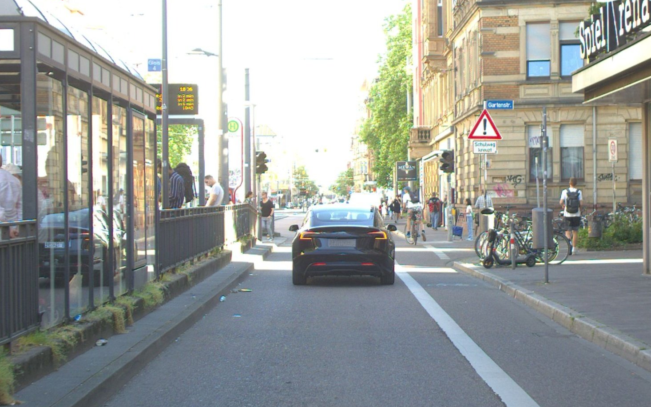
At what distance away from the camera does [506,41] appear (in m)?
55.2

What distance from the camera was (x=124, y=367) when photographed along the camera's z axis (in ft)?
41.5

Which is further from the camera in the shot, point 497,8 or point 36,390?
point 497,8

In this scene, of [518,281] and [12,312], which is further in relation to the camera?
[518,281]

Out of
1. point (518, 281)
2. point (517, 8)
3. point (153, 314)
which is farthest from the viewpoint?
point (517, 8)

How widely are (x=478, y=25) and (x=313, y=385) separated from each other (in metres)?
49.1

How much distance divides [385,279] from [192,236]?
14.7 feet

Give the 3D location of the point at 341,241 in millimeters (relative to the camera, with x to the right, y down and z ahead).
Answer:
(271, 641, 25908)

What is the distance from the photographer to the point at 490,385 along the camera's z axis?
42.3 feet

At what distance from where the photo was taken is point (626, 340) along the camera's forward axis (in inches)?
621

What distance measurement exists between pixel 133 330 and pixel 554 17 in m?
41.3

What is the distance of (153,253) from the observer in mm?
18056

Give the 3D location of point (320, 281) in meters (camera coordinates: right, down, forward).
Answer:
(-0.09, 1.47, 28.83)

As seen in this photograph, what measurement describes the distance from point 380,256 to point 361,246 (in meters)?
0.38

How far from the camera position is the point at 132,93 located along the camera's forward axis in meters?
16.8

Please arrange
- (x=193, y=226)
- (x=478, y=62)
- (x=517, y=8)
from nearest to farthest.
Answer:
(x=193, y=226) < (x=517, y=8) < (x=478, y=62)

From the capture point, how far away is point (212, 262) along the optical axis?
2685cm

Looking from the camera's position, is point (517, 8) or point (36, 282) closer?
point (36, 282)

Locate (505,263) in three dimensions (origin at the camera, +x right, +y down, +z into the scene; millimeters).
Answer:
(3739, 1231, 31516)

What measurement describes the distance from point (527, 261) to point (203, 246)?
8238mm

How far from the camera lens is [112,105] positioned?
17587 mm

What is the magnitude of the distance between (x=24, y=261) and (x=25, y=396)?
1302 millimetres

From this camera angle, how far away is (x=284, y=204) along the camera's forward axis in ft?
167
